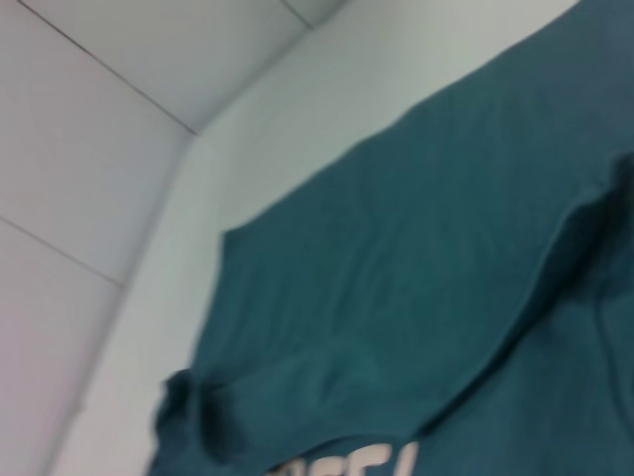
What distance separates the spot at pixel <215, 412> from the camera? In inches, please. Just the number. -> 22.6
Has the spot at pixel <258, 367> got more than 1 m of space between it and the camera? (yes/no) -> no
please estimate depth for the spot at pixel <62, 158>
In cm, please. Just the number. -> 103.1
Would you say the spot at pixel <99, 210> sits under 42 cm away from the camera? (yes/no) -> no
